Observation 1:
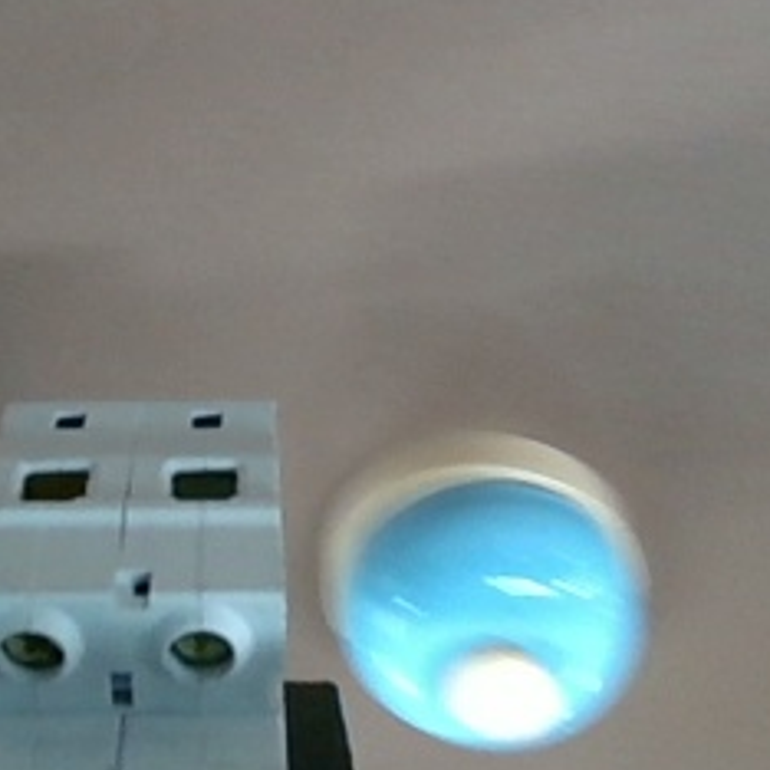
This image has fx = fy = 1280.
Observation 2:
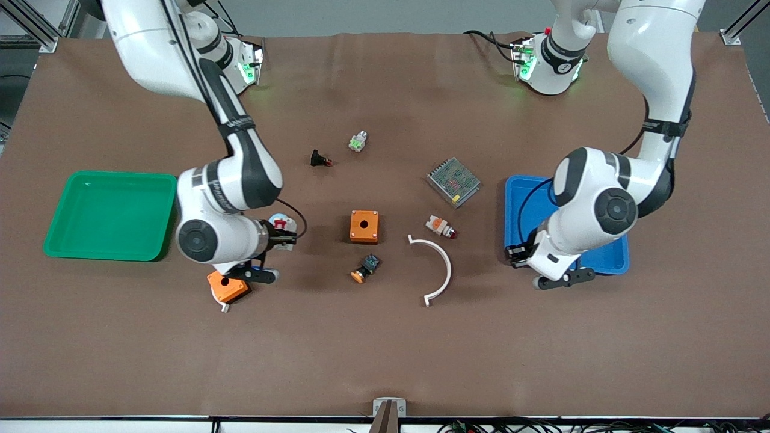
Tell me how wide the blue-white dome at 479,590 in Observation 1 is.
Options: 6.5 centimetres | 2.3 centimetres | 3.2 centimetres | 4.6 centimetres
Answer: 6.5 centimetres
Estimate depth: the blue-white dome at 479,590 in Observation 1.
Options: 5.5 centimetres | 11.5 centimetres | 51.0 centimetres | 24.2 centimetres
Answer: 24.2 centimetres
